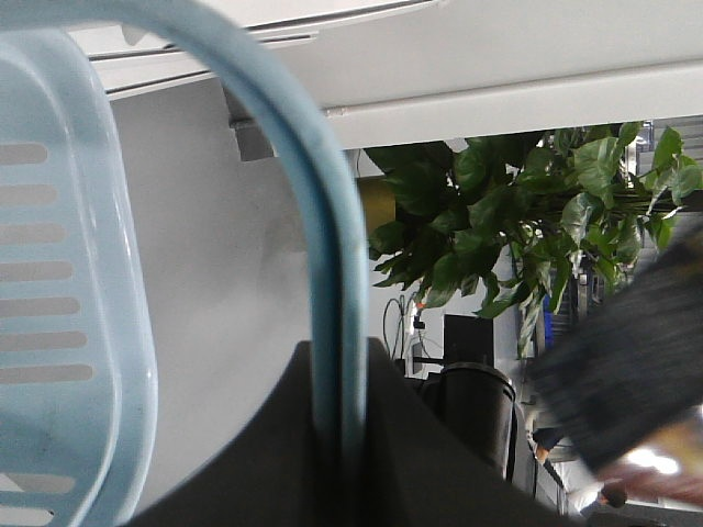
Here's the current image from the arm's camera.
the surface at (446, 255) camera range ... 1.87m
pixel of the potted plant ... (494, 219)
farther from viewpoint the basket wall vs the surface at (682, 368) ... the basket wall
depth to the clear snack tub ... no clear snack tub in view
